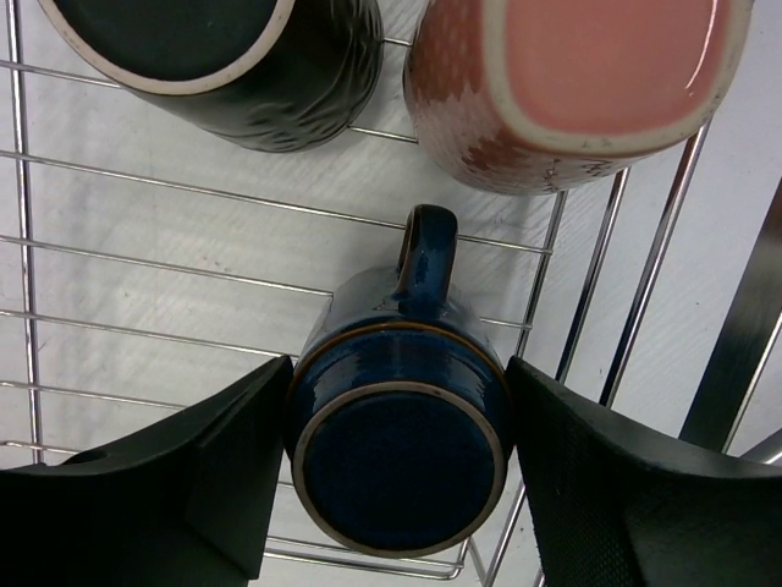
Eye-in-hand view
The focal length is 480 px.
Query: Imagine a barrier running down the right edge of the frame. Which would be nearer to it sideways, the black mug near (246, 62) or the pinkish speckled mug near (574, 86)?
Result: the pinkish speckled mug
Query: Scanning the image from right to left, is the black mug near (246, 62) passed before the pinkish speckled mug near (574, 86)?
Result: no
